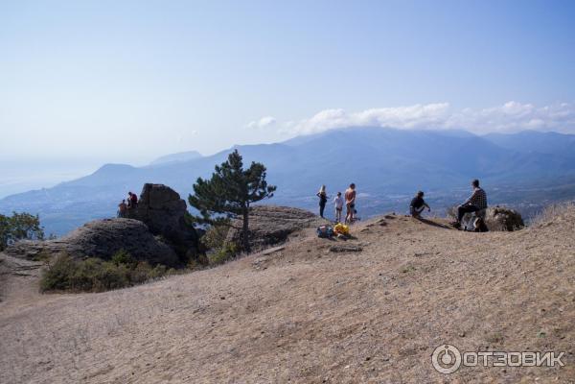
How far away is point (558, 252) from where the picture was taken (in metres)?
7.39

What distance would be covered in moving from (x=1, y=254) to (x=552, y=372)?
861 inches

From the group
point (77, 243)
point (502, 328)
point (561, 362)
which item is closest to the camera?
point (561, 362)

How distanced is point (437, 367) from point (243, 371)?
269cm

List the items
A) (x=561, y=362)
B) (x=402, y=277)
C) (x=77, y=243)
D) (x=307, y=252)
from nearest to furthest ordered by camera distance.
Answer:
(x=561, y=362), (x=402, y=277), (x=307, y=252), (x=77, y=243)

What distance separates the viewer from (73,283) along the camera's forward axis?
15.9 m

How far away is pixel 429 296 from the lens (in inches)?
275

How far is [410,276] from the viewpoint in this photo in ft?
27.9

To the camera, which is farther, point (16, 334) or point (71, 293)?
point (71, 293)

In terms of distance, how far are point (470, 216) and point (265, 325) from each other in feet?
35.2

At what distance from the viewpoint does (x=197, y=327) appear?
328 inches

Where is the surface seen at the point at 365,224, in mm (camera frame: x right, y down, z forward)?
(3046, 1252, 16062)

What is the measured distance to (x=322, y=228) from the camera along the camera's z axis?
48.3 feet

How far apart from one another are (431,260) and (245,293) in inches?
175

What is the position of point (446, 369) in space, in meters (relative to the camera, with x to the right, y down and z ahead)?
(1.78, 1.98, 4.62)

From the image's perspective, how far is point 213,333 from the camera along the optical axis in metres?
7.84

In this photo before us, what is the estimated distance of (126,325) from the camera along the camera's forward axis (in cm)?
946

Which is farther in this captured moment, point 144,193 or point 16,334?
point 144,193

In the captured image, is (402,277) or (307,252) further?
(307,252)

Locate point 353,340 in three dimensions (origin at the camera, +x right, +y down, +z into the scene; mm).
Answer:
(963, 2172, 6043)

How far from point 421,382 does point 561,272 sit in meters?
3.42

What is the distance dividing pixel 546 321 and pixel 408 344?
1.66 m

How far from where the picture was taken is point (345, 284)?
8.88 meters
